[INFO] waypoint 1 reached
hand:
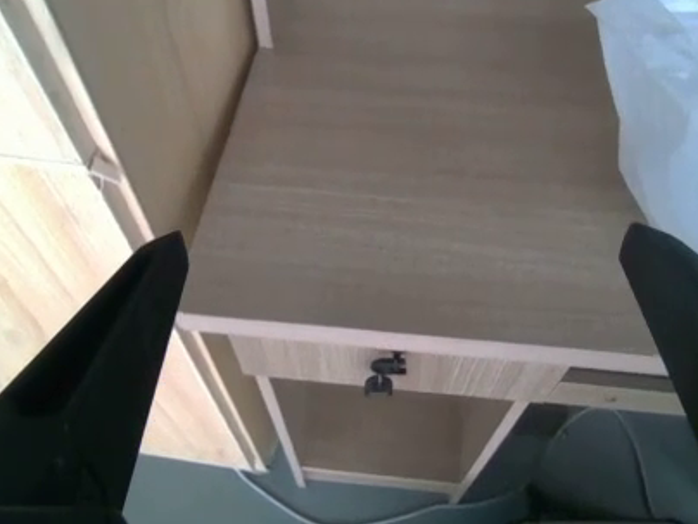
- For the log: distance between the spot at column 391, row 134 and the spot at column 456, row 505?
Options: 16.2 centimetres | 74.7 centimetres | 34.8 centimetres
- 74.7 centimetres
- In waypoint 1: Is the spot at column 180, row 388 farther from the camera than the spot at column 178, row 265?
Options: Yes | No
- Yes
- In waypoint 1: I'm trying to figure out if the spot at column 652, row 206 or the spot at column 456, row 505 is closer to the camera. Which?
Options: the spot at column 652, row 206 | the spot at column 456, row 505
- the spot at column 652, row 206
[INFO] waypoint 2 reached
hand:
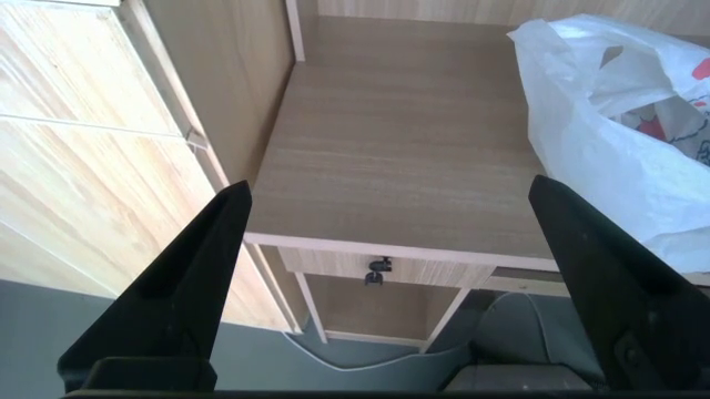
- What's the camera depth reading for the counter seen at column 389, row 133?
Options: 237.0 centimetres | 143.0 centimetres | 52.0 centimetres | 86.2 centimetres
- 52.0 centimetres
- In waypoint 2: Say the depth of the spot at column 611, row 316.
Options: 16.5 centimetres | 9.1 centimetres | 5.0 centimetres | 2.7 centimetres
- 9.1 centimetres
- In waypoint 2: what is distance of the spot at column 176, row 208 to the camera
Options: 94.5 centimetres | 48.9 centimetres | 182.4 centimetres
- 48.9 centimetres
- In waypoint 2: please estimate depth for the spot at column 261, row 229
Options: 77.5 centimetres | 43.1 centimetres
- 43.1 centimetres
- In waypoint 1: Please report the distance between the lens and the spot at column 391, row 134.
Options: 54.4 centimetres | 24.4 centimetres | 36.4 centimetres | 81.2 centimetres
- 54.4 centimetres
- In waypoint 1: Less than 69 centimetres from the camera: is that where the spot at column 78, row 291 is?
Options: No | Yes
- Yes
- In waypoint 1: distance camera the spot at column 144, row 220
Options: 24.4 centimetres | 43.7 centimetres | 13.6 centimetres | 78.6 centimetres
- 43.7 centimetres
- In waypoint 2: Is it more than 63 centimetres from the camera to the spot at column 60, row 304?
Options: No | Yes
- Yes
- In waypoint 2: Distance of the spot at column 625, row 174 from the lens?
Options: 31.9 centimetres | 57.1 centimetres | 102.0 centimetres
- 31.9 centimetres
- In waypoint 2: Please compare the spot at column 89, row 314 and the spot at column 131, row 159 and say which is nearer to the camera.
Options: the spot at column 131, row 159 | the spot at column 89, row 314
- the spot at column 131, row 159
